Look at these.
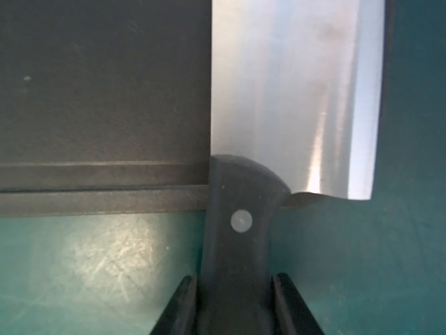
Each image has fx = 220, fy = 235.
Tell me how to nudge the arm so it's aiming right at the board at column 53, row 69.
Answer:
0.073 metres to the left, 0.084 metres up
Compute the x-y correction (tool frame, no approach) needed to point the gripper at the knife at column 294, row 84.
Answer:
0.023 metres to the right, 0.079 metres up
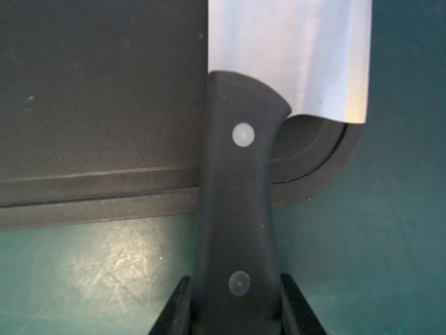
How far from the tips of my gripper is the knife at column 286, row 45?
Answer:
0.103 metres
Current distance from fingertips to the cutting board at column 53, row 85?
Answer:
0.116 metres
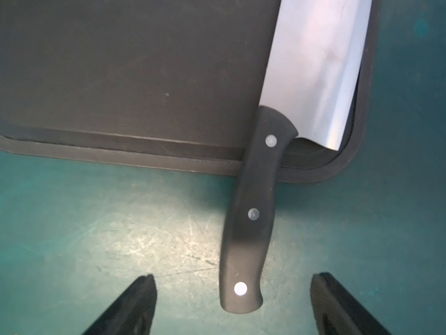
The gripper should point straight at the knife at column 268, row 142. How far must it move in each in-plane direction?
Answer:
0.022 metres to the right, 0.041 metres up
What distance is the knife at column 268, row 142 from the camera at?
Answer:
0.147 metres
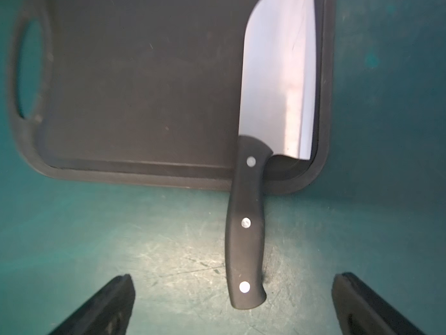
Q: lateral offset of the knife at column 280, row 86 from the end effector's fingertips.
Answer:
0.042 metres to the right
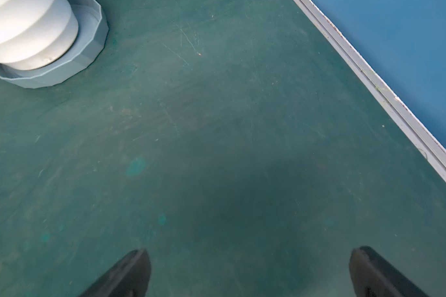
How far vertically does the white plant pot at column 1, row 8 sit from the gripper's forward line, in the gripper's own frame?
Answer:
0.104 metres up
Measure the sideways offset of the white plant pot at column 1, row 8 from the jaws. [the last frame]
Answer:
0.208 metres to the left
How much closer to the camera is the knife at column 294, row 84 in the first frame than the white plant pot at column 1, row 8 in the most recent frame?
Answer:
0.092 metres
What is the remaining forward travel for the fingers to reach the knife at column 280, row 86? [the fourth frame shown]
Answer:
0.145 metres
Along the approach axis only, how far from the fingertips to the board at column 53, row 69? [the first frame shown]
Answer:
0.031 metres
